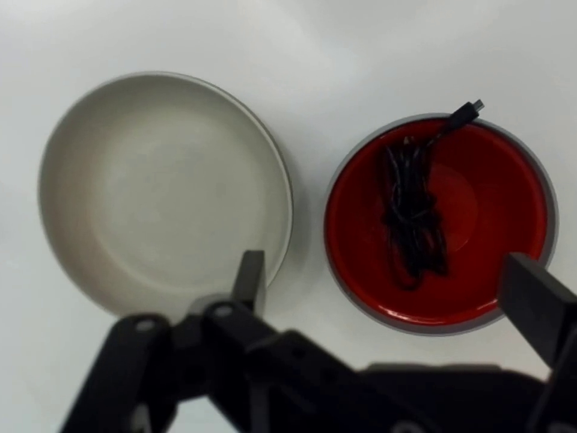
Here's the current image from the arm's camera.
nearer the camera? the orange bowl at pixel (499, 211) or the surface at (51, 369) The orange bowl at pixel (499, 211).
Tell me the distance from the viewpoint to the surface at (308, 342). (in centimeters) 9.5 cm.
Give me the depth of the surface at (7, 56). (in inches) 16.3 in.
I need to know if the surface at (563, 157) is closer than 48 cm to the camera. Yes.
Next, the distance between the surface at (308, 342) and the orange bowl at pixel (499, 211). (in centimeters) 31.2 cm.
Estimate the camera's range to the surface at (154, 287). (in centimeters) 42.2 cm.
